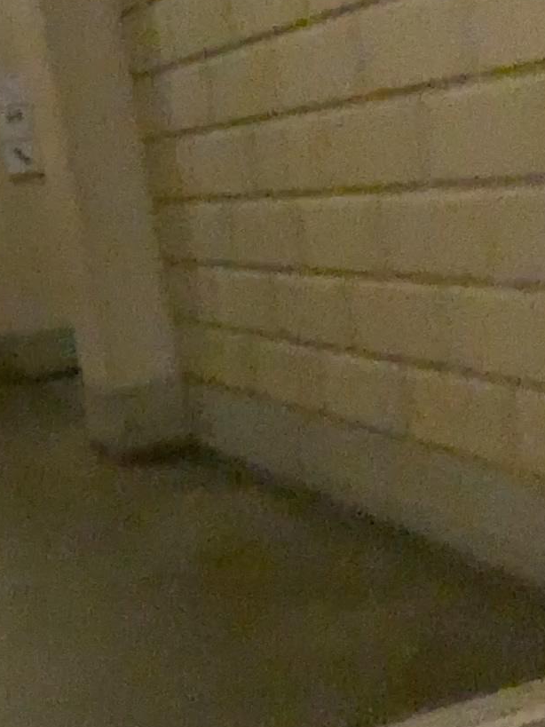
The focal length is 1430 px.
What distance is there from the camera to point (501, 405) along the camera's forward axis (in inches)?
166

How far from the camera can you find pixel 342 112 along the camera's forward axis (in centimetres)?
475

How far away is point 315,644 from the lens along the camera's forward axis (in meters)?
4.04

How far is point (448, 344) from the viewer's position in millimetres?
4443

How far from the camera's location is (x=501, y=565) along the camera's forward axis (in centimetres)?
435

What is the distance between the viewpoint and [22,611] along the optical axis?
4681mm

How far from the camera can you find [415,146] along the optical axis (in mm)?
4353
